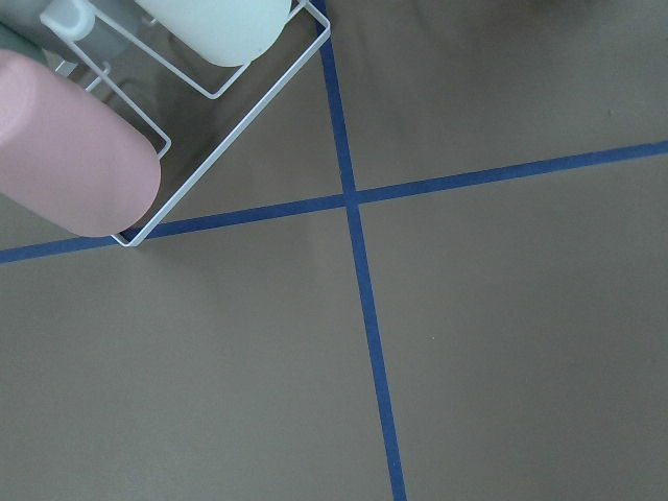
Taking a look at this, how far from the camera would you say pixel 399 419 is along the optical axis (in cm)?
36.9

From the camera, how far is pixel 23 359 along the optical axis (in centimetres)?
37.2

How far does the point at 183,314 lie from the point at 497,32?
1.053ft

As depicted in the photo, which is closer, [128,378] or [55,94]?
[55,94]

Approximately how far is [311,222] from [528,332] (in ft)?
0.60

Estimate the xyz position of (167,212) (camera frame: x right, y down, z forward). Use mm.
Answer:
(-127, -31, 370)

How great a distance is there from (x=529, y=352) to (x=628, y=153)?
6.62 inches

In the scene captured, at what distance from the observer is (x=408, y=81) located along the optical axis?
0.37m

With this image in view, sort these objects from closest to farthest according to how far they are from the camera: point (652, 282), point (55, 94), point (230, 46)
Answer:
point (55, 94)
point (230, 46)
point (652, 282)

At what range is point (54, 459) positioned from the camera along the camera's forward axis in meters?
0.37

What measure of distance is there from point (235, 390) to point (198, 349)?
0.139 ft

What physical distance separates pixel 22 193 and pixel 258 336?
0.18m

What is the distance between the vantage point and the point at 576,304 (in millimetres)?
367

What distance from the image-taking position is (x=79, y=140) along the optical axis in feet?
0.81

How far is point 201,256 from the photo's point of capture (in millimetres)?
371

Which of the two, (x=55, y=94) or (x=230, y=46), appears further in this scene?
(x=230, y=46)

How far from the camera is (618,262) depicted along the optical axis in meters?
0.37

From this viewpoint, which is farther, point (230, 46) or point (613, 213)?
point (613, 213)

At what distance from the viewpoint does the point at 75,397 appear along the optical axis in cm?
37.2

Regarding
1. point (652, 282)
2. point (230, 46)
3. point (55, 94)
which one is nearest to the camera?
point (55, 94)

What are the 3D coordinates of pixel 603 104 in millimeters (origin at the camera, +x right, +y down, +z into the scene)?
(204, -113, 367)

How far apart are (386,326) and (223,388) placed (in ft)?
0.44

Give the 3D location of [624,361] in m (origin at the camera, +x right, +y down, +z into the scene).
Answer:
(0.220, 0.082, 0.367)
